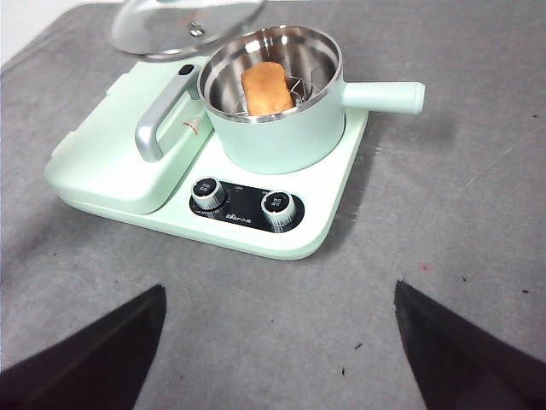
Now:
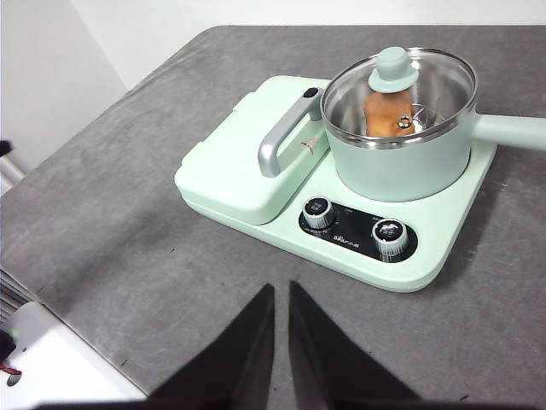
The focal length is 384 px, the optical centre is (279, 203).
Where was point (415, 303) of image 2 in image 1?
[310, 267]
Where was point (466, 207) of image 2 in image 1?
[345, 171]
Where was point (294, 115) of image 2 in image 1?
[172, 94]
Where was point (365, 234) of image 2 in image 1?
[256, 209]
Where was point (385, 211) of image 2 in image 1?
[272, 184]
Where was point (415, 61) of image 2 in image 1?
[285, 33]
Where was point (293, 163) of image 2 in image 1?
[176, 145]
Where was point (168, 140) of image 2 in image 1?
[37, 133]
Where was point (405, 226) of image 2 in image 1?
[291, 196]
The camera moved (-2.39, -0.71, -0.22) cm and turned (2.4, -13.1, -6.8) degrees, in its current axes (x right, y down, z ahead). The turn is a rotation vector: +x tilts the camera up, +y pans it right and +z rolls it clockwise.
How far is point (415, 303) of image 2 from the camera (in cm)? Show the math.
Match in image 1: (310, 267)
Lens distortion: small
With the camera's turn undone = (310, 267) rotated by (-2.4, 13.1, 6.8) degrees = (393, 296)
Parallax in x = 393 - 415 = -22 px
Pixels from centre = 393 - 279 = 114 px
Depth = (focal length * move right - pixels from centre * move ahead) / parallax = (384 * (-2.39) - 114 * (-0.22)) / (-22) = (-917.76 - (-25.08)) / (-22) = -892.68 / (-22) = 40.6 cm
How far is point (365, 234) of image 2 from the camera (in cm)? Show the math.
Match in image 1: (256, 209)
Lens distortion: small
With the camera's turn undone = (256, 209) rotated by (-2.4, 13.1, 6.8) degrees = (343, 228)
Parallax in x = 343 - 365 = -22 px
Pixels from centre = 343 - 279 = 64 px
Depth = (focal length * move right - pixels from centre * move ahead) / parallax = (384 * (-2.39) - 64 * (-0.22)) / (-22) = (-917.76 - (-14.08)) / (-22) = -903.68 / (-22) = 41.1 cm
